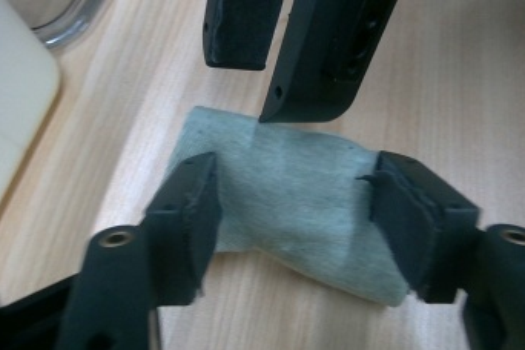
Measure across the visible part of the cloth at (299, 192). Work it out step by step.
Physical span ≈ 4.4 cm
Edges: (278, 258), (318, 134)
Span in pixels = √((318 − 278)² + (258 − 134)²) = 130 px
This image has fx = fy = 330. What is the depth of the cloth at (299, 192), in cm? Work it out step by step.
Distance from the camera = focal length × physical span ÷ span in pixels = 330 × 4.4 ÷ 130 = 11.2 cm
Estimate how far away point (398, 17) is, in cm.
16.2
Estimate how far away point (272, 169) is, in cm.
10.4
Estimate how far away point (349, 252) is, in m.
0.098
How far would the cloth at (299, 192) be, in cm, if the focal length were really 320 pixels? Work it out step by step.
Distance from the camera = focal length × physical span ÷ span in pixels = 320 × 4.4 ÷ 130 = 10.8 cm
